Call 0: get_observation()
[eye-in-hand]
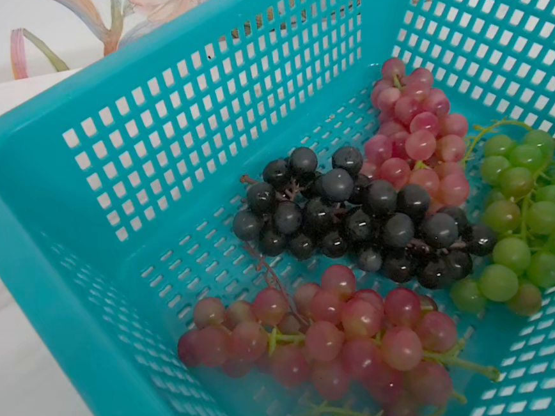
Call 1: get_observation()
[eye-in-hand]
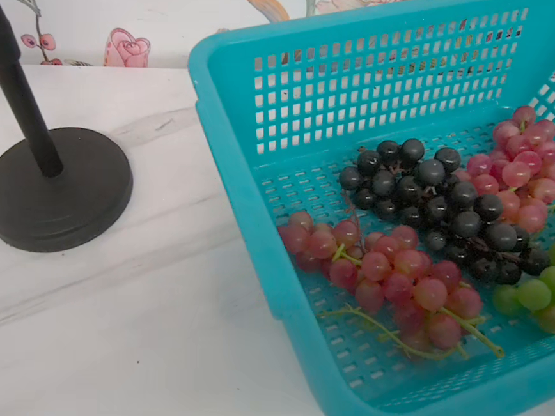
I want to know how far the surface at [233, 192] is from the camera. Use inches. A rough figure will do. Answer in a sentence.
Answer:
The depth of the surface at [233, 192] is 9 inches.
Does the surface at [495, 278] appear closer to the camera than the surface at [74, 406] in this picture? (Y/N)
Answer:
N
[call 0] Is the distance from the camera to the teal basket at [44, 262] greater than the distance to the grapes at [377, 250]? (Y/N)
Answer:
N
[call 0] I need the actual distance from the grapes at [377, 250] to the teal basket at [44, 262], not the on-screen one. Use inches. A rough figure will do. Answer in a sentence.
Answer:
The actual distance between the grapes at [377, 250] and the teal basket at [44, 262] is close to 7 inches.
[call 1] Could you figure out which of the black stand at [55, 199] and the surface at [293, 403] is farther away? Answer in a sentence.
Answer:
Ranking the black stand at [55, 199] and the surface at [293, 403] by depth, the farther comes out as the black stand at [55, 199].
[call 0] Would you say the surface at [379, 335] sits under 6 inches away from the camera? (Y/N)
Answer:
N
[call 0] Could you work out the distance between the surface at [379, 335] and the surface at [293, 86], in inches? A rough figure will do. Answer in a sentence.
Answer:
Going straight from the surface at [379, 335] to the surface at [293, 86] covers 7 inches.
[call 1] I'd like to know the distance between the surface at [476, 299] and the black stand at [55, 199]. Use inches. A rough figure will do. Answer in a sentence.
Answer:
The real-world distance between the surface at [476, 299] and the black stand at [55, 199] is approximately 12 inches.
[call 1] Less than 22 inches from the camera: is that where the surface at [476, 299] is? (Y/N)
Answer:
Y
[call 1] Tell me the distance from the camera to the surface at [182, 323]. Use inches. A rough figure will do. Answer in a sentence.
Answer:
The range from the camera to the surface at [182, 323] is 11 inches.
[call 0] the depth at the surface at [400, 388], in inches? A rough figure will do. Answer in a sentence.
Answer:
Along the camera's viewing axis, the surface at [400, 388] is 8 inches out.
